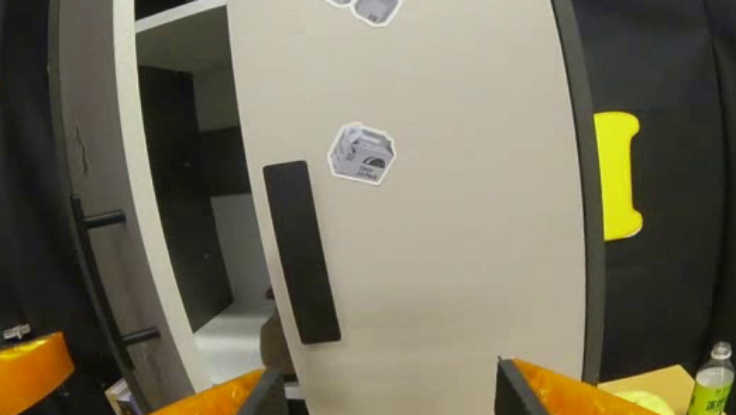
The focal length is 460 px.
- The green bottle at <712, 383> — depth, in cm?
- About 47.6 cm.
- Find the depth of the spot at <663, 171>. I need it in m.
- That's 0.888 m.
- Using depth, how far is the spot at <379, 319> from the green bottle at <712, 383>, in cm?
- Close to 54.2 cm.
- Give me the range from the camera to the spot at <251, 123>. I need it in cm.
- About 33.8 cm from the camera.
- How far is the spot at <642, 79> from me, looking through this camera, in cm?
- The depth is 85.9 cm.
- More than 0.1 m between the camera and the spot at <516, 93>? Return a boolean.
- true
